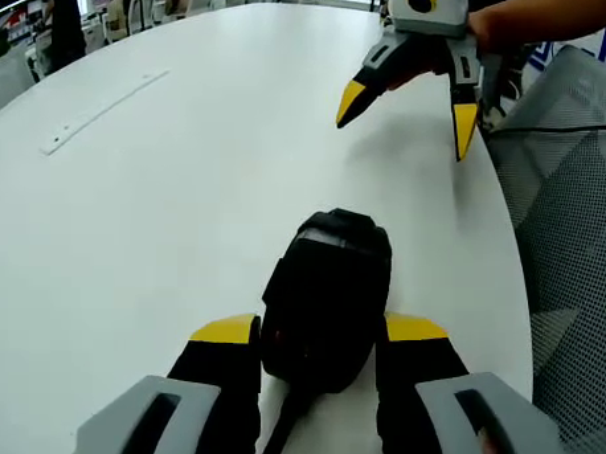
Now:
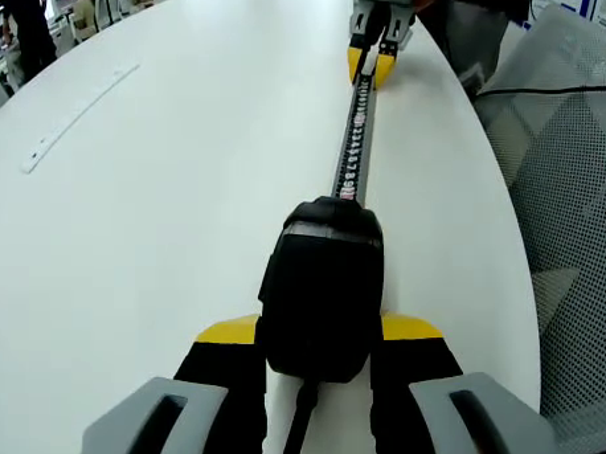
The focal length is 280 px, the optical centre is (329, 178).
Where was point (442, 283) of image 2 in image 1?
[440, 311]
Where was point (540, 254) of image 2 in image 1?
[543, 294]
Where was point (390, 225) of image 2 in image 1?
[395, 251]
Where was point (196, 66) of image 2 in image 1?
[222, 81]
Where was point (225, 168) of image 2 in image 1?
[240, 180]
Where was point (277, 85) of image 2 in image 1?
[299, 108]
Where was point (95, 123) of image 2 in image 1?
[118, 121]
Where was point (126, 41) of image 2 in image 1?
[155, 48]
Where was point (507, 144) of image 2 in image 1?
[517, 184]
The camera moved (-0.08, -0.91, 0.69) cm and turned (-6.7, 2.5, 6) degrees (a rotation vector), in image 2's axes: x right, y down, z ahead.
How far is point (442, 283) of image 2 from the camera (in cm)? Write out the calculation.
Same point in image 1: (440, 311)
Lens distortion: too large to triangulate
Depth ~ 17.7 cm
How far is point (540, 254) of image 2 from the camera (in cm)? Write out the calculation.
Same point in image 1: (543, 294)
Lens distortion: too large to triangulate
Depth ~ 20.4 cm
